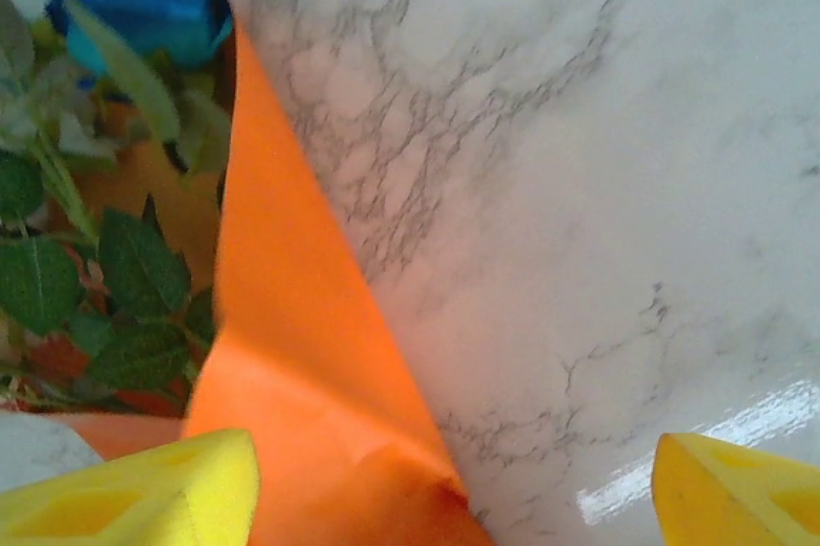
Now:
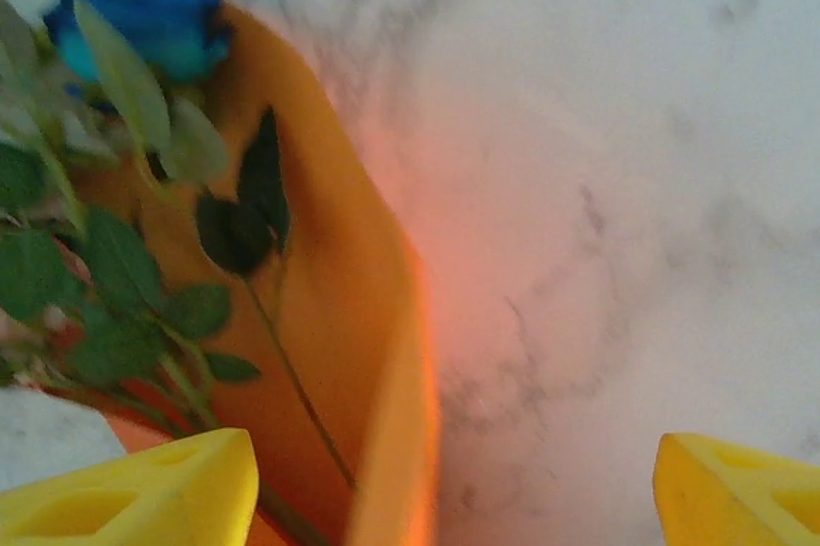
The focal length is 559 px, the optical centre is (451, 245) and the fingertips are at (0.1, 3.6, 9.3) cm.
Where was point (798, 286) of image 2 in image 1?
[818, 385]
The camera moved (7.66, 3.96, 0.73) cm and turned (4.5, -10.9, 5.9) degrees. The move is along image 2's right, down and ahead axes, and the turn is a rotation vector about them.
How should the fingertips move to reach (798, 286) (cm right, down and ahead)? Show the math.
In image 1: (818, 385)
Lens distortion: small
Without the rotation = (818, 385) rotated by (-4.5, 10.9, -5.9) degrees = (1025, 409)
Disparity in x = 1025 − 798 = 227 px
Pixels from centre = 1025 − 451 = 574 px
Depth = (focal length × move right − pixels from centre × move ahead) ÷ disparity = (559 × 7.66 − 574 × 0.73) ÷ 227 = (4281.94 − 419.02) ÷ 227 = 3862.92 ÷ 227 = 17.0 cm
Right of the camera ≈ 10.7 cm
Down from the camera ≈ 1.3 cm
Offset = (right, down, depth) − fingertips = (10.7, 1.3, 17.0) − (0.1, 3.6, 9.3) = (10.6, -2.3, 7.7) cm
Between the fingers? no
